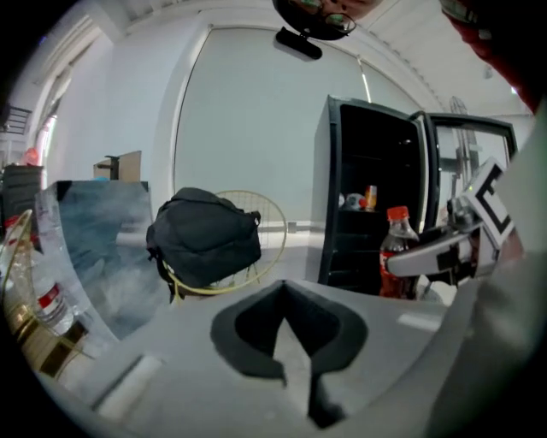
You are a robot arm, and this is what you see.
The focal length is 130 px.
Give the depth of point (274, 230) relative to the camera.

About 1034 millimetres.

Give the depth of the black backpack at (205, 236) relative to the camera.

About 380 millimetres.

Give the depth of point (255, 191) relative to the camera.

About 939 millimetres.

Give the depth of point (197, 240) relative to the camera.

About 358 millimetres.

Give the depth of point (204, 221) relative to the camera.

About 400 millimetres.

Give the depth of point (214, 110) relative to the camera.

About 750 millimetres.

